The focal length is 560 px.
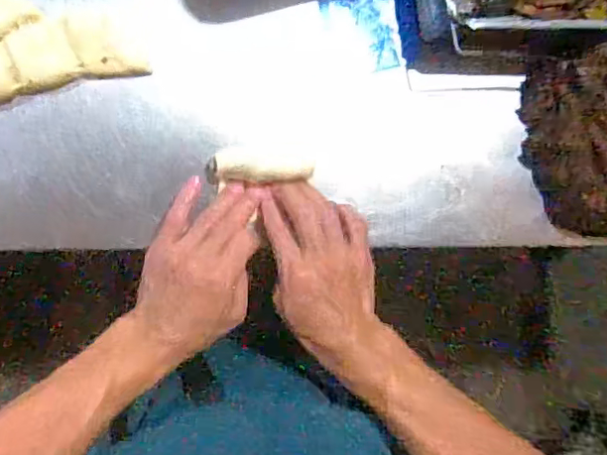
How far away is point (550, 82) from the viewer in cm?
52.0

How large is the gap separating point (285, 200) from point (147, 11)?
20.9cm

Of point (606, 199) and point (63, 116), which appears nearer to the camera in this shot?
point (63, 116)

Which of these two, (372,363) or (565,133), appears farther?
(565,133)

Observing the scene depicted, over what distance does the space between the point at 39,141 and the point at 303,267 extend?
249 millimetres

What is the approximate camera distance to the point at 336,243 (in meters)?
0.459

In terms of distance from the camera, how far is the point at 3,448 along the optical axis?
0.345 m

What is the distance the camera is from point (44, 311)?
0.469 metres

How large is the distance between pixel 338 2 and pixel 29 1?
27.6cm

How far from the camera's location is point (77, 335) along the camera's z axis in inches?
18.58

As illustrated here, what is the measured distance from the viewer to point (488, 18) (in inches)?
20.60

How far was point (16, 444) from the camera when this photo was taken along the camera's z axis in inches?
13.77

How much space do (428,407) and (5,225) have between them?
1.209 feet

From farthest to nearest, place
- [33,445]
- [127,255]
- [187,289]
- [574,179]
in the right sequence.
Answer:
1. [574,179]
2. [127,255]
3. [187,289]
4. [33,445]

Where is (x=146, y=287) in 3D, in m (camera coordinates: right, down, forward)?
(-0.127, 0.048, 0.442)

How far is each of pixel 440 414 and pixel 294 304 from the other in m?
0.123

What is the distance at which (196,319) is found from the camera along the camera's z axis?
1.401 feet

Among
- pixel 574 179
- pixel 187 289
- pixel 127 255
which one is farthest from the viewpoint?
pixel 574 179

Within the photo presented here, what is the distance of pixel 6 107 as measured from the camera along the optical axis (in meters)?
0.432

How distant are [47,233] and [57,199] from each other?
0.031m

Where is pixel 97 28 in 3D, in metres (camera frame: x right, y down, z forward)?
(-0.173, -0.167, 0.430)

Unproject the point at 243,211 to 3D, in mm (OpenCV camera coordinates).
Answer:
(-52, -14, 467)

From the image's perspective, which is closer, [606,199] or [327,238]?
[327,238]
